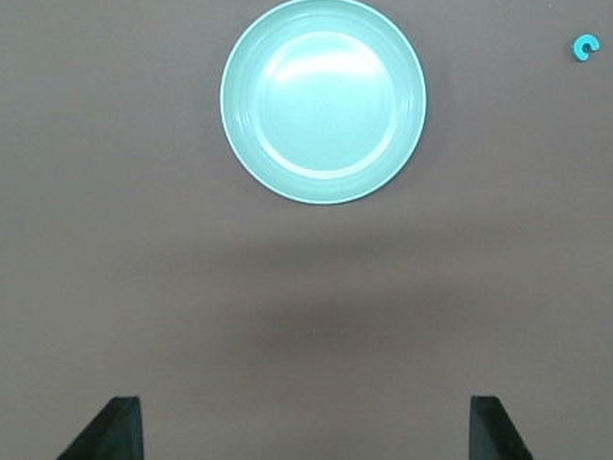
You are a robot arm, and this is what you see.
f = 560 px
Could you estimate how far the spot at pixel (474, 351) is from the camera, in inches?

23.4

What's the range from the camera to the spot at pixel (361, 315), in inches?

23.4

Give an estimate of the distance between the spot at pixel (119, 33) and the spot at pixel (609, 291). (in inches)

22.4

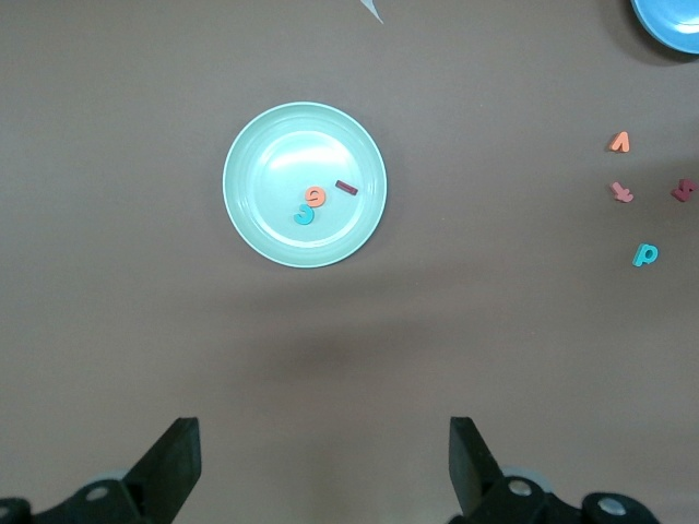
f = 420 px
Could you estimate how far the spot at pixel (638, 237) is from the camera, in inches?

22.2

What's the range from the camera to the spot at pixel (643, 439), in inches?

24.3

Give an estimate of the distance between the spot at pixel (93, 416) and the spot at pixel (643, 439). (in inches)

31.1

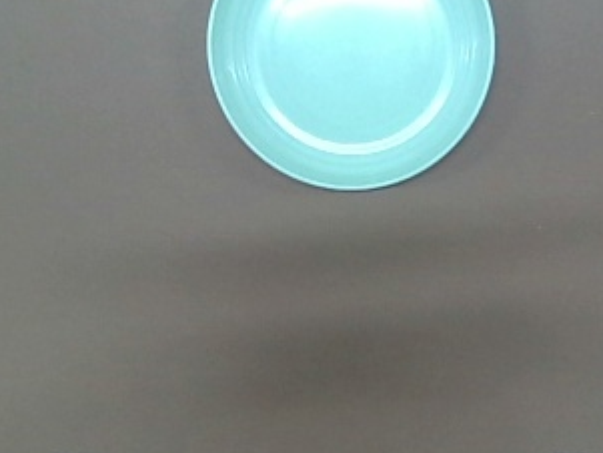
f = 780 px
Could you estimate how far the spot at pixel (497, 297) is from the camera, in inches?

22.7

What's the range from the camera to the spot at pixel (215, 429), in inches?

24.4

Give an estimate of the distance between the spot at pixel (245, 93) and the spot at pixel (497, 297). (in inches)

9.4

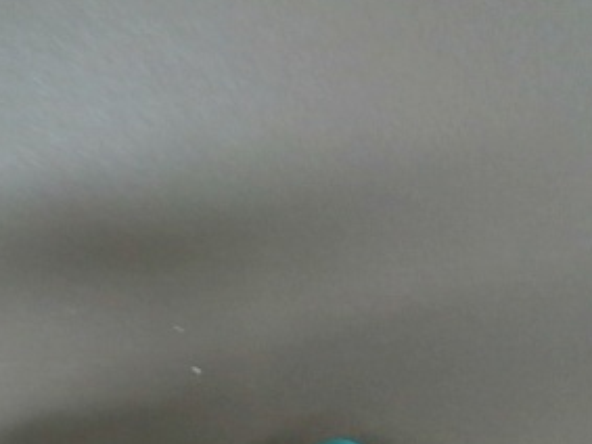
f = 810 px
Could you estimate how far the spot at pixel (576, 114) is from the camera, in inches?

9.8

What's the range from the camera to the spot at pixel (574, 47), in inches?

9.8

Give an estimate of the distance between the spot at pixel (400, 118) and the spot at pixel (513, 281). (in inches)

2.4

